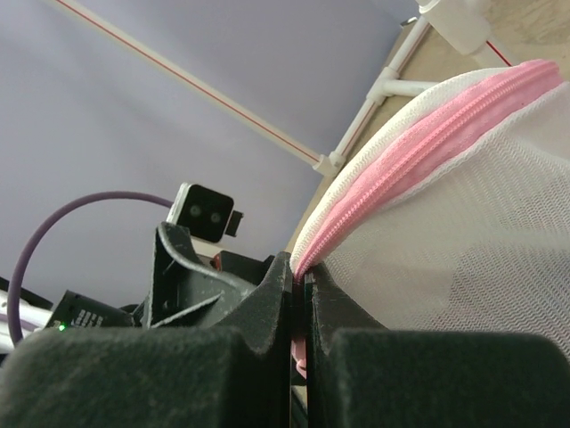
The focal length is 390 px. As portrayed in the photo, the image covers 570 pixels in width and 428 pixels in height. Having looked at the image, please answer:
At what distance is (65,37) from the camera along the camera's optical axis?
680 millimetres

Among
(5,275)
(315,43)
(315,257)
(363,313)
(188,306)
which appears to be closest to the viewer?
(363,313)

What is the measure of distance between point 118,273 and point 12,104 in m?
0.34

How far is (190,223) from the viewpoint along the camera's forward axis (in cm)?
31.1

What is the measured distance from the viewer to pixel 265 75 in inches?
31.27

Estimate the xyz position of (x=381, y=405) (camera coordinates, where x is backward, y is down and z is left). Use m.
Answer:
(-0.030, 0.015, -0.008)

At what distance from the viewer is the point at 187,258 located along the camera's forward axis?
0.23m

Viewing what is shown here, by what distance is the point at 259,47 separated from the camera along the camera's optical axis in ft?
2.57

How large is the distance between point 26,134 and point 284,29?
516mm

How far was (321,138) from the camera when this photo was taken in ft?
2.77

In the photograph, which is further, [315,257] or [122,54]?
[122,54]

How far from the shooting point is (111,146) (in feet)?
2.37

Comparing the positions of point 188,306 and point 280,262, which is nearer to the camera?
point 280,262

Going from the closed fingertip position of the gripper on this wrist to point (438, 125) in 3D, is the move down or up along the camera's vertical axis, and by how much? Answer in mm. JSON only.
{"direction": "up", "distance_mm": 47}

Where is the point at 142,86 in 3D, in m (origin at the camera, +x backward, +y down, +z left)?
(-0.727, -0.235, 0.261)

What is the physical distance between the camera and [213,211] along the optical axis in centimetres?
31.9

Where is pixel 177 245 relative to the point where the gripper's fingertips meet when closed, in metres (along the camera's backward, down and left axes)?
(-0.097, 0.002, 0.073)

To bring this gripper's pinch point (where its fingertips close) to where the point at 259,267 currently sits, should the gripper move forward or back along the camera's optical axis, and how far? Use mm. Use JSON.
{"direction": "forward", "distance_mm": 162}

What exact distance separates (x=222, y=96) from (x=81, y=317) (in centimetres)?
46.7

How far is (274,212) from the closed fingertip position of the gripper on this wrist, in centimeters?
68.3

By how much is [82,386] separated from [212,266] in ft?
0.86

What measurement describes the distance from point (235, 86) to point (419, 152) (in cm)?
71.0

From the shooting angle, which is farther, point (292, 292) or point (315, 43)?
point (315, 43)

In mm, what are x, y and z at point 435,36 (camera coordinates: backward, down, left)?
(-678, -317, -269)

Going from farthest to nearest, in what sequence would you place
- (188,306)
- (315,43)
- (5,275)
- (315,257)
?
(315,43) → (5,275) → (188,306) → (315,257)

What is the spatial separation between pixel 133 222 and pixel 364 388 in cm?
77.2

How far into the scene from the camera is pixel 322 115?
0.84m
